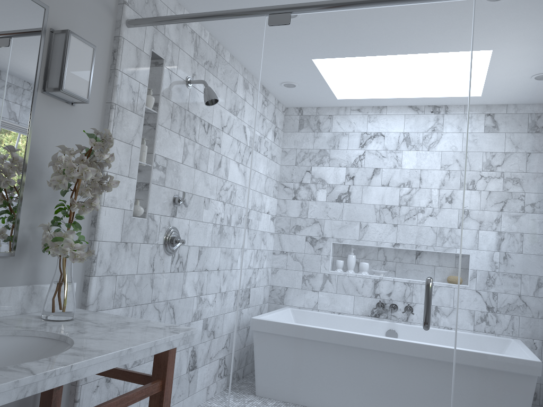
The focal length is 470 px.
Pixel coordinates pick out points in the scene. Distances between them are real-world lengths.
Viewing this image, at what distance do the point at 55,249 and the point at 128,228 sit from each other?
3389 millimetres

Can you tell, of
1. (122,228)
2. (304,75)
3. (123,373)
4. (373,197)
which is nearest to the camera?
(123,373)

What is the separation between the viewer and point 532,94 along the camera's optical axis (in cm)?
617

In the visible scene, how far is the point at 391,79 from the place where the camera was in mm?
6742

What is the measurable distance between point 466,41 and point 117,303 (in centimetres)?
507

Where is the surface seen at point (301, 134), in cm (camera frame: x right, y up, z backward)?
(45, 102, -694)

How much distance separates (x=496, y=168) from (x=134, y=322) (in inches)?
216

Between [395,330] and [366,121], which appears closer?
[395,330]

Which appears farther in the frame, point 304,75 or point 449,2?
point 304,75

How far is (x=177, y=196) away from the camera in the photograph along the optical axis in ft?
17.7

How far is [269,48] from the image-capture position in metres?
6.44

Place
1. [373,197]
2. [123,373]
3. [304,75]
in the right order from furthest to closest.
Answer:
[304,75] → [373,197] → [123,373]

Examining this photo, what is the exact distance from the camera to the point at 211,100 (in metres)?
5.93

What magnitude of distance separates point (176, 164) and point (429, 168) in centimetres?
327

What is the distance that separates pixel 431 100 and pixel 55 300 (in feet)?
19.5

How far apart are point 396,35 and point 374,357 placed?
3.92 metres

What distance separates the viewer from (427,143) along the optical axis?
6.38 metres

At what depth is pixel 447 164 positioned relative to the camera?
620 cm

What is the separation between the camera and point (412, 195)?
6.09m

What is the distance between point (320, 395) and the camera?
4.56 m

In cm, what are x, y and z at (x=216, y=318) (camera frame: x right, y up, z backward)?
(-59, -125, -509)

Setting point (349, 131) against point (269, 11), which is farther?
point (349, 131)

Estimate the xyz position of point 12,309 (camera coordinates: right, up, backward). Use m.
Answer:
(-0.97, -0.40, -1.77)
